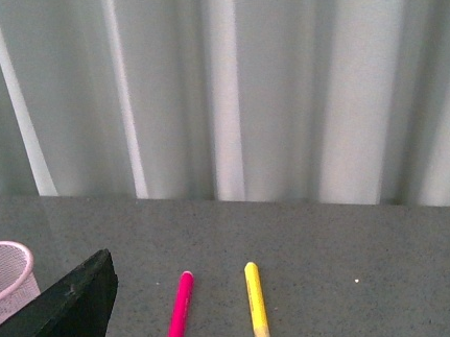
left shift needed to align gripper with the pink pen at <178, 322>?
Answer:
yep
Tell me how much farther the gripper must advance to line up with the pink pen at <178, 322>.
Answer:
roughly 219 mm
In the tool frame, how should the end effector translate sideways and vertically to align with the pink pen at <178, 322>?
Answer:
78 mm to the left and 284 mm down
